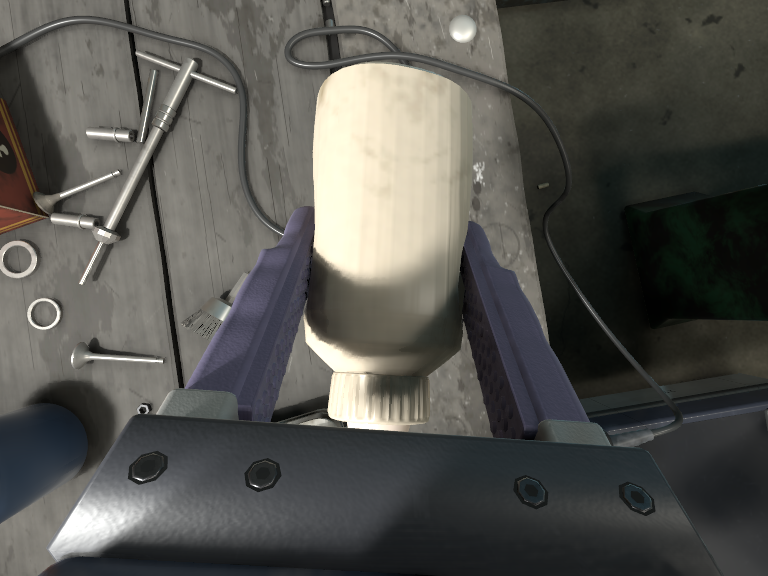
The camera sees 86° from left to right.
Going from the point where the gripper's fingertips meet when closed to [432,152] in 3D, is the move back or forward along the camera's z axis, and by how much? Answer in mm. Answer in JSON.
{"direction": "back", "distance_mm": 31}

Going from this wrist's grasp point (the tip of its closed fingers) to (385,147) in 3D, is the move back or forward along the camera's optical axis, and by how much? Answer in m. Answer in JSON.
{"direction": "back", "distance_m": 0.035}

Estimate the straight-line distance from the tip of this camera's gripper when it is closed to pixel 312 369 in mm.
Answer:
232

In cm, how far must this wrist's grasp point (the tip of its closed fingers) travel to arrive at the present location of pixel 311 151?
23.8

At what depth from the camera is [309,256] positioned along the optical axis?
0.441ft

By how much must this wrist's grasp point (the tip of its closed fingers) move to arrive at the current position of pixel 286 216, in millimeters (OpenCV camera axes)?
(-89, -42, 203)

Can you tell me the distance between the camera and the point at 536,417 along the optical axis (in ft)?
0.269

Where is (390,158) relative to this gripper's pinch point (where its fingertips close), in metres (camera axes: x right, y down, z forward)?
(0.001, -0.019, -0.035)

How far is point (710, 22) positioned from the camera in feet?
4.029

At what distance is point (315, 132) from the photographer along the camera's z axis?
0.150 metres

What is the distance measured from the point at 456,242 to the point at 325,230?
0.043 m

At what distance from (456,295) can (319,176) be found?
0.200ft

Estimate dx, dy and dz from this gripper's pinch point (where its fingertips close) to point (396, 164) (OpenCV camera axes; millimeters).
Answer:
(3, -17, -35)

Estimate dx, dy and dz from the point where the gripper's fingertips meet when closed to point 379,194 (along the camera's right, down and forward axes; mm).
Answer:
(-3, -7, -39)

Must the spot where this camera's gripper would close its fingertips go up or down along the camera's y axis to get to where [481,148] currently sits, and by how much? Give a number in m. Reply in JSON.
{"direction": "up", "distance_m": 0.106}

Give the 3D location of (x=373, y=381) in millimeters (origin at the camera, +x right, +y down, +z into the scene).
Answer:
(-3, 29, 127)

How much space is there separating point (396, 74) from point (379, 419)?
11.4 cm

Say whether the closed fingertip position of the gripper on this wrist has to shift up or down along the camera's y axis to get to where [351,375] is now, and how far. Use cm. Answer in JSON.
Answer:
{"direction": "down", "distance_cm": 5.0}

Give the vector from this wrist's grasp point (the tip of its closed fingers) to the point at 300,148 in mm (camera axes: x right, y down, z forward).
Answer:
(-77, -104, 204)

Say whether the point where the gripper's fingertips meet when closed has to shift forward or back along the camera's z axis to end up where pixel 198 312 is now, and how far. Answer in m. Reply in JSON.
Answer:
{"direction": "forward", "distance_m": 0.174}
